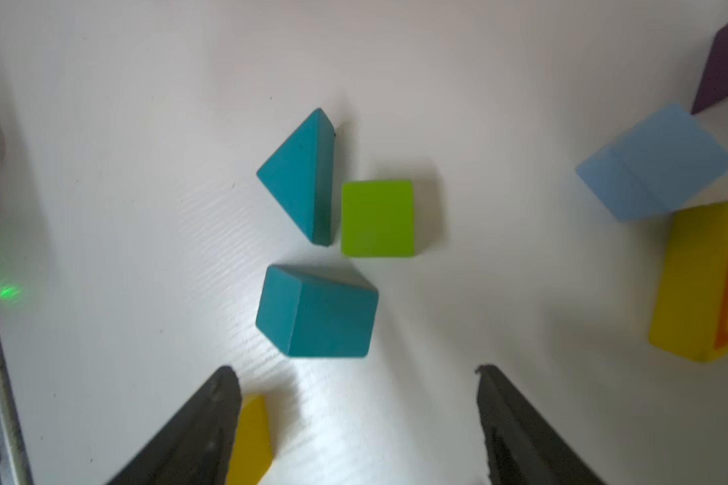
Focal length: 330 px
Query: Between the green cube at [377, 217] and the orange triangle at [719, 281], what's the distance? Tell me briefly.
Result: Estimated: 12.3 centimeters.
Query: How wide is the green cube, so I know how far to open the claw? Answer in a sentence.
Result: It's about 2.9 centimeters across.
Query: Give me the depth of the green cube. Tell me briefly.
Result: Close to 13.6 centimeters.
